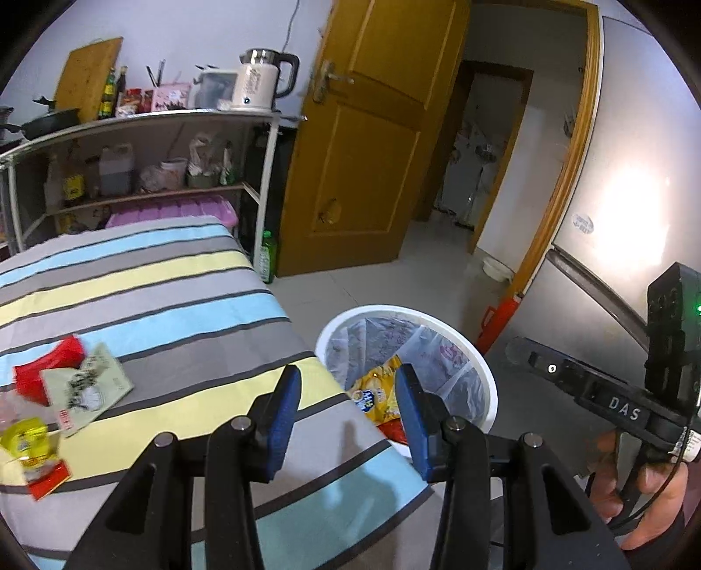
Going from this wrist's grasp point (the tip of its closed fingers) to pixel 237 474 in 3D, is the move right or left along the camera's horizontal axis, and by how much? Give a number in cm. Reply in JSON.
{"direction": "left", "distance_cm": 2.7}

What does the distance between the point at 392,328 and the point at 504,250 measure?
2.151m

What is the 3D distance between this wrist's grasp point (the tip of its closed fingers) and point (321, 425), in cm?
7.8

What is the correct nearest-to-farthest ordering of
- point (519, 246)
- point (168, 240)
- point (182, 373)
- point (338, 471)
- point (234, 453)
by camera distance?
point (234, 453) < point (338, 471) < point (182, 373) < point (168, 240) < point (519, 246)

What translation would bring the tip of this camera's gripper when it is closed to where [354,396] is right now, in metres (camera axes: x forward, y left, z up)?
(0.287, -0.013, -0.120)

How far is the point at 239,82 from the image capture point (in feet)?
1.952

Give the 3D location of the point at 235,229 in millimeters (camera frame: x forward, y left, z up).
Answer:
(1285, 578, 372)

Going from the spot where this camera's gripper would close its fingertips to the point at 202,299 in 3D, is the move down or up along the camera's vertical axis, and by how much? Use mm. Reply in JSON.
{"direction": "up", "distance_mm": 36}

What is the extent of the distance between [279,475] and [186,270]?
10.11 inches

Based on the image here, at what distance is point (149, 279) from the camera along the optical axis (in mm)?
255

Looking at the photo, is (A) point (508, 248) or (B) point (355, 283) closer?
(B) point (355, 283)

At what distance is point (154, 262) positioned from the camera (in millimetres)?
281

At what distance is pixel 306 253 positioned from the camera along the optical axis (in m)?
1.239

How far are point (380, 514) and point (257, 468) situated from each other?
0.402ft

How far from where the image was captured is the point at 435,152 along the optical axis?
91.79 inches

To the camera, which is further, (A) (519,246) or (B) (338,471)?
(A) (519,246)

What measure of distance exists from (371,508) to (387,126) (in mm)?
1306

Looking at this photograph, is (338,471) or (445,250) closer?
(338,471)

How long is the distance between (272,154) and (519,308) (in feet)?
2.897

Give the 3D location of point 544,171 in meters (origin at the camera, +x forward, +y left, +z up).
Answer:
(1.534, -1.578, 1.033)

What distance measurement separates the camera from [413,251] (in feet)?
6.403

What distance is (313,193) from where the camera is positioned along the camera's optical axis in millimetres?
1067

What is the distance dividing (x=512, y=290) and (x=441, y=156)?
6.660 feet

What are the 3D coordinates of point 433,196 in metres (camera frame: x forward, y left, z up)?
(2.648, -0.931, 1.130)

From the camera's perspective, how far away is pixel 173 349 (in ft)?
0.640

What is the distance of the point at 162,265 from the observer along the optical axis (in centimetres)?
28.1

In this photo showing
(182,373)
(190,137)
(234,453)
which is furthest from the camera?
(190,137)
